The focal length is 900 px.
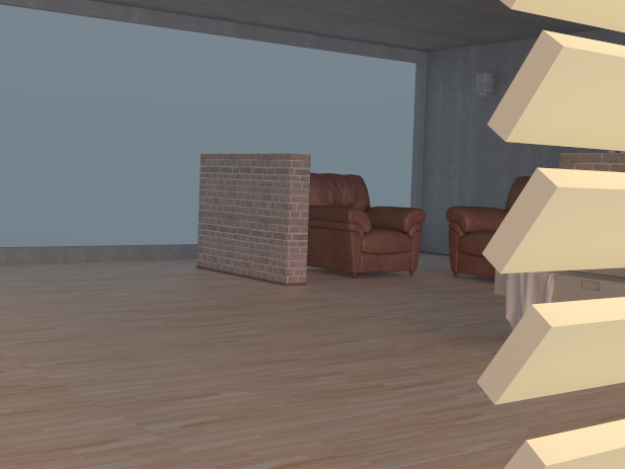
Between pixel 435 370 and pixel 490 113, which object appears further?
pixel 490 113

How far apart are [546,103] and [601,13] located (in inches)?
2.9

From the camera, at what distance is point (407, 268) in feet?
27.3

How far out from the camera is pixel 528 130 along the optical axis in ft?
1.45

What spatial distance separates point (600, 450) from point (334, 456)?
246 cm

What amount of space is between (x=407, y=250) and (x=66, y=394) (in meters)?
5.19

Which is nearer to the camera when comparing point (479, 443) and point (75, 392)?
point (479, 443)

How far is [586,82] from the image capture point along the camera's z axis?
17.3 inches

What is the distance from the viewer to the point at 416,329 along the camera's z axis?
532cm

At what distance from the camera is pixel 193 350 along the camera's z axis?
440 centimetres

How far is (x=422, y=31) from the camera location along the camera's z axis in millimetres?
9547

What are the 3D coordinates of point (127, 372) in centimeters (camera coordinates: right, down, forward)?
(-80, 59, 387)

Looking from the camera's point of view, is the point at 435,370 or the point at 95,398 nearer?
the point at 95,398

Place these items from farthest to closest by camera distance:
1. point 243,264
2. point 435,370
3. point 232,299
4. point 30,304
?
point 243,264, point 232,299, point 30,304, point 435,370

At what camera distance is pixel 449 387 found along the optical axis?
12.7 ft

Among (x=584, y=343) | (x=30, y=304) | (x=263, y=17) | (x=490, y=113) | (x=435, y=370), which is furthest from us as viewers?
(x=490, y=113)

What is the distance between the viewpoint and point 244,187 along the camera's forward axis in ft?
25.1

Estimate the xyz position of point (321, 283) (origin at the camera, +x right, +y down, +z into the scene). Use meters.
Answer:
(0.07, 0.40, 7.49)

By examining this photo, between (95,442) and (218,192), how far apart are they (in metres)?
5.24

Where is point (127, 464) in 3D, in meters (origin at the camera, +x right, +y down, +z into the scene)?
(-0.55, 0.68, 2.66)

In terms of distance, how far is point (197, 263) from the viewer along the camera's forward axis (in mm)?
8302

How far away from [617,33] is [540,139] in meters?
9.19

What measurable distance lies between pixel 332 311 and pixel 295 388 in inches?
86.9
